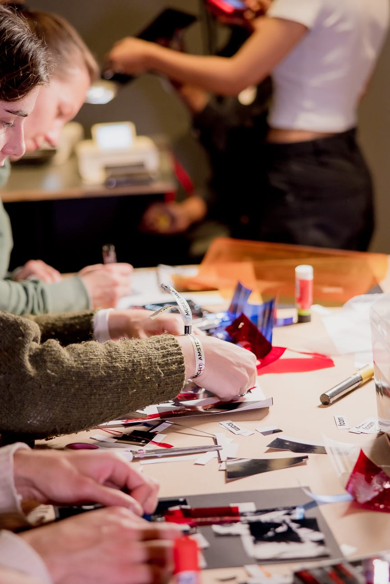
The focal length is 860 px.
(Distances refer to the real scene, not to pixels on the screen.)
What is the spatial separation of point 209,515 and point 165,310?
645mm

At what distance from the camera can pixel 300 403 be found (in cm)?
135

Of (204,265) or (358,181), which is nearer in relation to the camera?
(204,265)

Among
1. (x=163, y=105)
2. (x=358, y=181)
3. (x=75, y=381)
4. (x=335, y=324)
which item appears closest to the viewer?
(x=75, y=381)

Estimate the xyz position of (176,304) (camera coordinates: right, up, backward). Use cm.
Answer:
(-4, -3, -181)

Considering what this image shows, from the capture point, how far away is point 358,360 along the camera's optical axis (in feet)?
4.96

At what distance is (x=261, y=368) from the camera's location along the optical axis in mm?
1509

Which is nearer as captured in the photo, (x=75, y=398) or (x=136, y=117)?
(x=75, y=398)

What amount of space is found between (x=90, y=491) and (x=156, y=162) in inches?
95.1

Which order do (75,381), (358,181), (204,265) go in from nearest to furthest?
1. (75,381)
2. (204,265)
3. (358,181)

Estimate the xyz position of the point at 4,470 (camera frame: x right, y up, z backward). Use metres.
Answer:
(-0.22, -0.21, -1.00)

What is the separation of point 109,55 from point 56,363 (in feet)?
7.44

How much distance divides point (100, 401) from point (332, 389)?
1.30ft

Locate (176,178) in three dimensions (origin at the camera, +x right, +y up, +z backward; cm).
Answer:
(-8, 49, -368)

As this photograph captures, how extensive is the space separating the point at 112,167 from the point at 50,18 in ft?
3.59

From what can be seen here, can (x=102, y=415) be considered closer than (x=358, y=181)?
Yes

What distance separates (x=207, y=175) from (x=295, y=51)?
1091 mm

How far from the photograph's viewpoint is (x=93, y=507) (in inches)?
40.3

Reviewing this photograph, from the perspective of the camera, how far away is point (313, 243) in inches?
108

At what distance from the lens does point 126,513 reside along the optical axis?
939 millimetres

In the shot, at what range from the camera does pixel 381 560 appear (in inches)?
33.8

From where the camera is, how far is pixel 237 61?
2.70 meters

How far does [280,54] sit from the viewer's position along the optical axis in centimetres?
259
